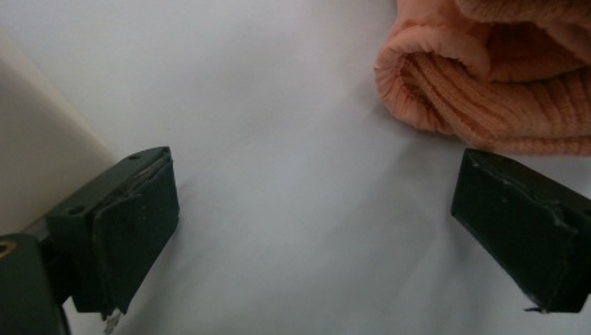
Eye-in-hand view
more remote of the point at x=244, y=46 and the point at x=7, y=200 - the point at x=244, y=46
range to the point at x=170, y=81 - 12.1 cm
the point at x=166, y=56 z-depth - 12.5 cm
the point at x=166, y=56 to the point at x=576, y=175 straight line - 17.1 cm
